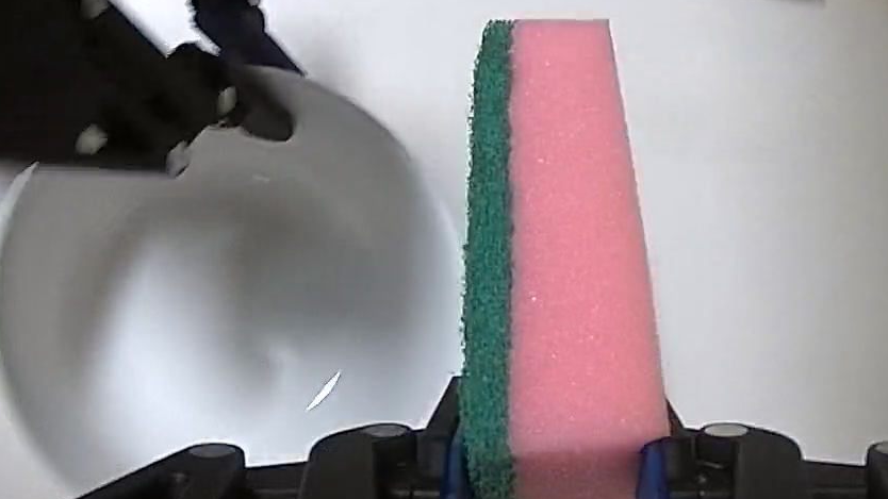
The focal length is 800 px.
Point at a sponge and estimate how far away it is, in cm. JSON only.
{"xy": [561, 341], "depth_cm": 11.9}
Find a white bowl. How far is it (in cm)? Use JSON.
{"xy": [265, 302], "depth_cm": 29.7}
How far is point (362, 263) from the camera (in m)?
0.313
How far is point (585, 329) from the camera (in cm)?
12.0
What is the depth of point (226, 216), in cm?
29.4
